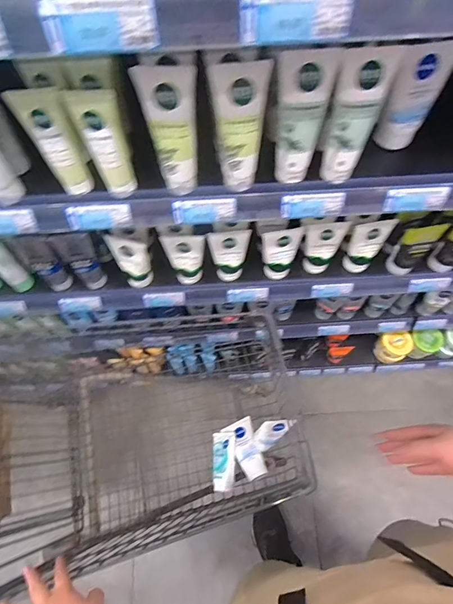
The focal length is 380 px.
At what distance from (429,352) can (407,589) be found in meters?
1.088

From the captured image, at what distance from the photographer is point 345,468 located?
4.362 ft

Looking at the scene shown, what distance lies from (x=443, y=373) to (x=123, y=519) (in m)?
1.148

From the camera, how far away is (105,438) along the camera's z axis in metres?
1.464

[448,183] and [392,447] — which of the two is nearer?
[448,183]

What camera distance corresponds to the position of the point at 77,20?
11.50 inches

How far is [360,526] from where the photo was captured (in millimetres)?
1260

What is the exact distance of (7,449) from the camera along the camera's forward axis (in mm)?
995

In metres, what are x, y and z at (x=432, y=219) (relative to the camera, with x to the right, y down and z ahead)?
(0.392, -0.157, 0.730)

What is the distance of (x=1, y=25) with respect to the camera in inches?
11.51

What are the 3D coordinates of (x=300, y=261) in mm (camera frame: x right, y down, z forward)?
(152, -83, 783)

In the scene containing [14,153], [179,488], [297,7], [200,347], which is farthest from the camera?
[200,347]

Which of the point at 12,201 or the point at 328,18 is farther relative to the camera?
the point at 12,201

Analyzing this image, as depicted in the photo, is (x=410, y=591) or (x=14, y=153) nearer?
(x=410, y=591)

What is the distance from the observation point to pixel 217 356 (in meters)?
1.249

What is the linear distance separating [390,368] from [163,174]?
1143 millimetres

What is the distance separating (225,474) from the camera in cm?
86.2

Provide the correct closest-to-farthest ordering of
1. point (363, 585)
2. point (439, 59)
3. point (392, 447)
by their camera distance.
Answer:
1. point (363, 585)
2. point (439, 59)
3. point (392, 447)

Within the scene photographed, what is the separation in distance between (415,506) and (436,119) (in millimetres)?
1222

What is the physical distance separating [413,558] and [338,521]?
38.34 inches

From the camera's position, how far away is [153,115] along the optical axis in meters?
0.410

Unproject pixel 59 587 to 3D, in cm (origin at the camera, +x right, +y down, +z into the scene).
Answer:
(-23.3, 39.9, 53.6)

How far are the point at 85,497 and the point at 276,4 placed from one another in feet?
3.407
